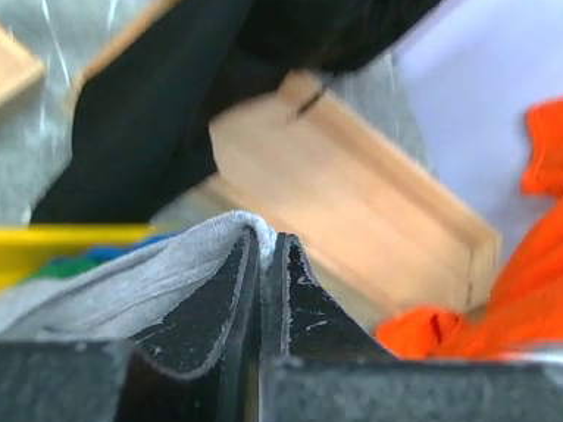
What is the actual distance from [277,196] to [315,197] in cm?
5.8

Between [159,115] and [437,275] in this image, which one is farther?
[437,275]

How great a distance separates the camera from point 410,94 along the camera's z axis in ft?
3.178

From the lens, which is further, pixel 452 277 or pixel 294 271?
pixel 452 277

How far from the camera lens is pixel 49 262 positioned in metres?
0.472

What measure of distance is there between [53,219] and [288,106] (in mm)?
375

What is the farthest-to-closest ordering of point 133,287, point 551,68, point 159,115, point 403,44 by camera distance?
point 403,44
point 551,68
point 159,115
point 133,287

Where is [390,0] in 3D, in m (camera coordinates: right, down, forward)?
(0.087, -0.168, 0.448)

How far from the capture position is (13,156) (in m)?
0.527

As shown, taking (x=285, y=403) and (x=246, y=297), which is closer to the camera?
(x=285, y=403)

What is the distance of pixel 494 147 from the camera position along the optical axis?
2.764 ft

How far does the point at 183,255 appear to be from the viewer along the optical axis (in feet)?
0.570

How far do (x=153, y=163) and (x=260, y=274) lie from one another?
319mm

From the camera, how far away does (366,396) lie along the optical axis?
0.032m

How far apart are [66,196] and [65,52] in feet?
0.743

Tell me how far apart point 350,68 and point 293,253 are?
728 millimetres

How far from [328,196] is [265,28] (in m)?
0.348

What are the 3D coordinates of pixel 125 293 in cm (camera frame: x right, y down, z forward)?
(-5.1, 2.7, 19.4)

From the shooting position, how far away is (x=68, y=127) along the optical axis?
0.569 metres

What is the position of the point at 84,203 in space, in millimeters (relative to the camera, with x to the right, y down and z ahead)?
(-151, -6, 446)

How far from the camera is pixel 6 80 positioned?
49.6 centimetres

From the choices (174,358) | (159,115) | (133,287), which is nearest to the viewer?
(174,358)

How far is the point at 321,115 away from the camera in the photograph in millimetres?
754
